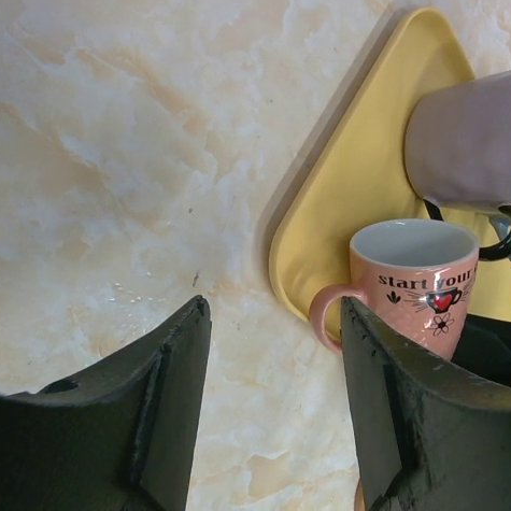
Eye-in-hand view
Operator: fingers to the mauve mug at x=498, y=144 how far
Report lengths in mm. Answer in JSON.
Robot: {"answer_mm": 155}
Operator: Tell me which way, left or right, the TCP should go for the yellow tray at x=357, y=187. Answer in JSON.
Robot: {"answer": "right"}
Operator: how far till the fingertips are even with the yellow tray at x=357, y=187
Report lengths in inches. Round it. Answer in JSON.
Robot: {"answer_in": 5}
